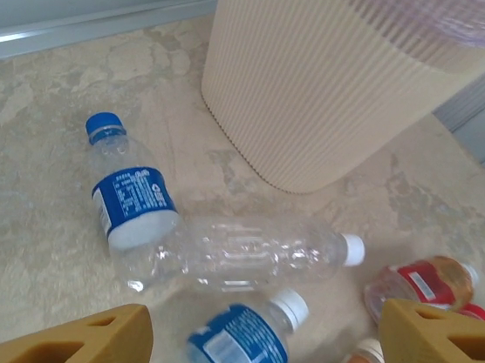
Left/right direction to push the bin at (333, 81) to the red-labelled bottle at (420, 285): right.
best vertical move in the frame to get closer to the bin at (333, 81): up
the on-screen vertical direction for getting the bin at (333, 81) to the red-labelled bottle at (420, 285) is down
